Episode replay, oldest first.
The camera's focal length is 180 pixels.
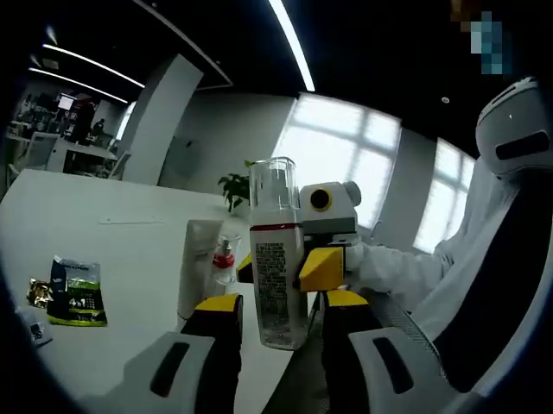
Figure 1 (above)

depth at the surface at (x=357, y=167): 2.44 metres
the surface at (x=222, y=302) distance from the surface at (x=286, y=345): 0.05 metres
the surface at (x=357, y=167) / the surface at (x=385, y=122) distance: 0.93 metres
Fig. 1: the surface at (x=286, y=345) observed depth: 0.09 metres
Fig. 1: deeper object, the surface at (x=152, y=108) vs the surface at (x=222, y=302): the surface at (x=152, y=108)
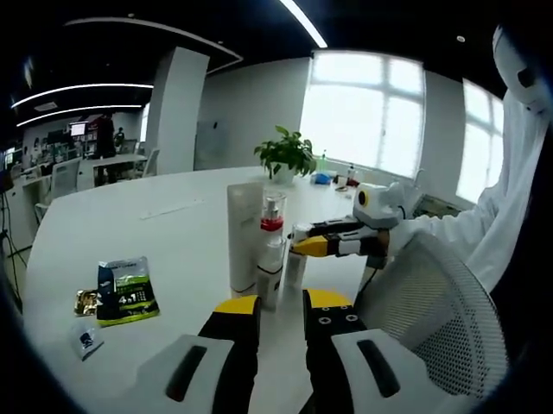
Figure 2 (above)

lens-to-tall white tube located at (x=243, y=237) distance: 0.21 metres
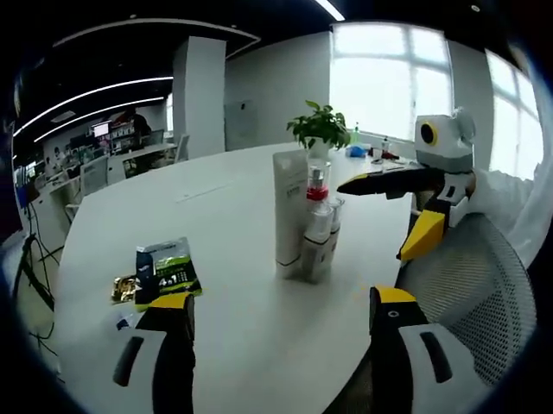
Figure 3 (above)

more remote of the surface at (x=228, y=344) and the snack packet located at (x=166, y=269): the snack packet located at (x=166, y=269)
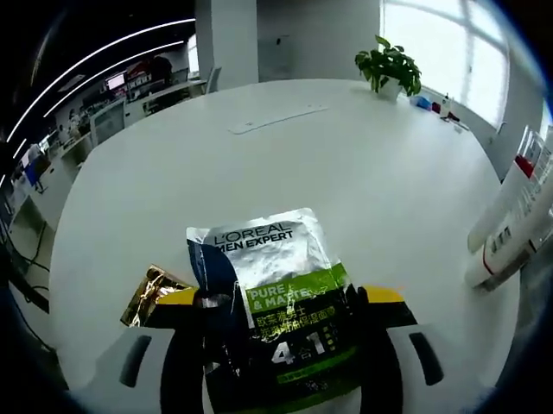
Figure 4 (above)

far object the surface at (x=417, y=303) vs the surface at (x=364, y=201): the surface at (x=364, y=201)
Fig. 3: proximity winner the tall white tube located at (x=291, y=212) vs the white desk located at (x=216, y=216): the tall white tube
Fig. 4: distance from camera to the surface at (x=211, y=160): 0.24 metres
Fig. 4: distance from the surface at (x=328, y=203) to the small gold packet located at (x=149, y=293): 0.19 metres
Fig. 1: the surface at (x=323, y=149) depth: 2.57 metres
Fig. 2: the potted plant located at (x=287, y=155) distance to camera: 1.05 metres
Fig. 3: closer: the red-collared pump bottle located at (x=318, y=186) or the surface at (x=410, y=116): the red-collared pump bottle located at (x=318, y=186)
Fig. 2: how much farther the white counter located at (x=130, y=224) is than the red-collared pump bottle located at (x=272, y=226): 0.14 metres
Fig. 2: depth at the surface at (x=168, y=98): 2.13 metres
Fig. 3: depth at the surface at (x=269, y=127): 3.05 metres
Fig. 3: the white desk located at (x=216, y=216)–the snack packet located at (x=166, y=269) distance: 0.20 metres
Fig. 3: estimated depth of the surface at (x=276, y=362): 0.15 metres
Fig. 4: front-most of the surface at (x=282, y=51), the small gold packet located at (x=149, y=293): the small gold packet located at (x=149, y=293)
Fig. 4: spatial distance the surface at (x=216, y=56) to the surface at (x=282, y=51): 1.19 metres
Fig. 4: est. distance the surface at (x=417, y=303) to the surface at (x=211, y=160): 0.29 metres
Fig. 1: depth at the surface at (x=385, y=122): 2.30 metres
